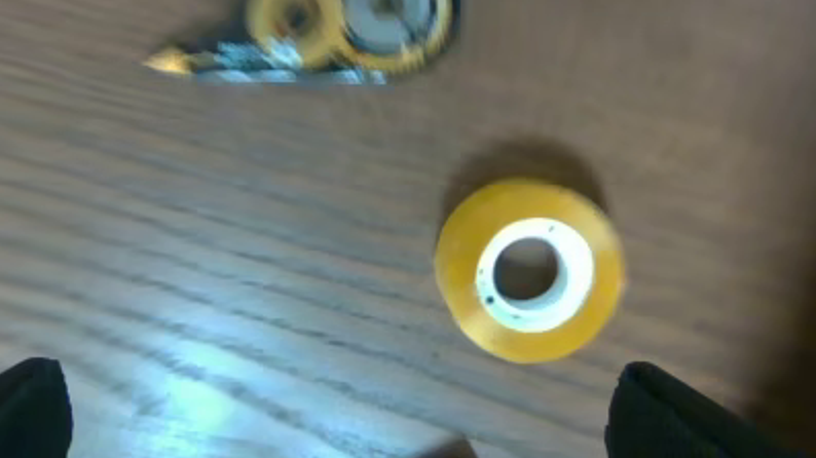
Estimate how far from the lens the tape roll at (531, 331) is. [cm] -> 20.6
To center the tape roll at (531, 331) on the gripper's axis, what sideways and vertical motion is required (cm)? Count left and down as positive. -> (-6.2, 6.6)
